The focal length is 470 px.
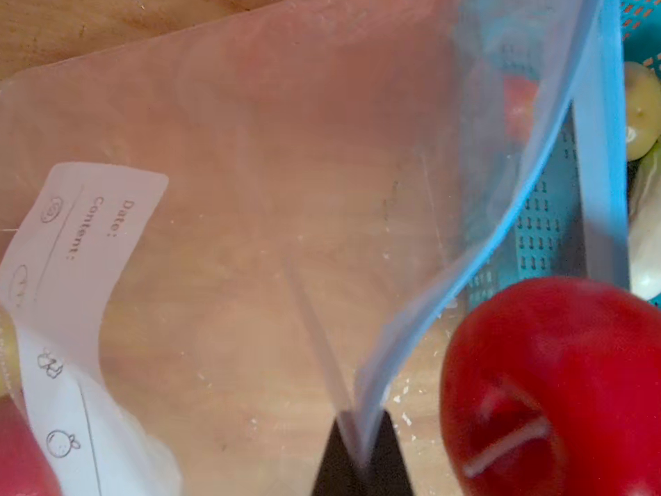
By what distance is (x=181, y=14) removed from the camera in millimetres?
343

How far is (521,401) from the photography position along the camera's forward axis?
0.329 ft

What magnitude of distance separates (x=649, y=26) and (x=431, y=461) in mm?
404

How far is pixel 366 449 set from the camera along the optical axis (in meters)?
0.086

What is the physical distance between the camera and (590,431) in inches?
3.55

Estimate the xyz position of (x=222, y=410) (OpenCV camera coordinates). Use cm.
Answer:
(-6.7, 9.2, 31.5)

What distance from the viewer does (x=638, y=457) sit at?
87 millimetres

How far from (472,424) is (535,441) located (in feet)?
0.046

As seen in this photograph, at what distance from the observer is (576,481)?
9.1 cm

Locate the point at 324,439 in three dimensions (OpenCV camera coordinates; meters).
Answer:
(-0.003, 0.112, 0.324)

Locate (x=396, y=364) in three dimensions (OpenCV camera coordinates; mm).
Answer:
(13, 20, 91)

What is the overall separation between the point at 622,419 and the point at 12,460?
25.0 cm

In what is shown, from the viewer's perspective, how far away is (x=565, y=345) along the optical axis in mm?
97

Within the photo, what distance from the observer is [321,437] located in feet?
1.063

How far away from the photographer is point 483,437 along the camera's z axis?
0.107 m
